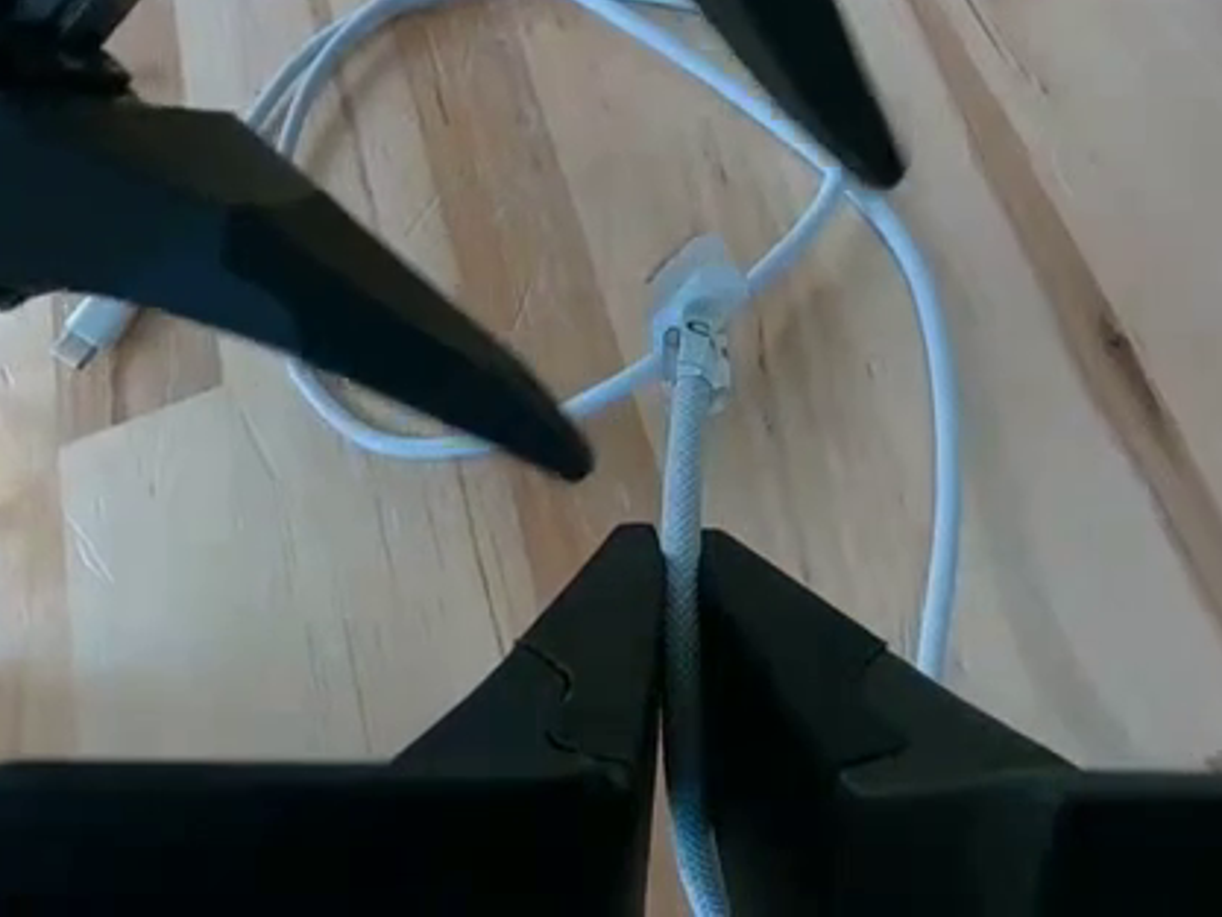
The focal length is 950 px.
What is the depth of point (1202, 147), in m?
0.176
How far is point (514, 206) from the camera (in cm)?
21.0
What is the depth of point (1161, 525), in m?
0.157
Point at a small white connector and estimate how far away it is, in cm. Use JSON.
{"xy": [704, 259], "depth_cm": 19.0}
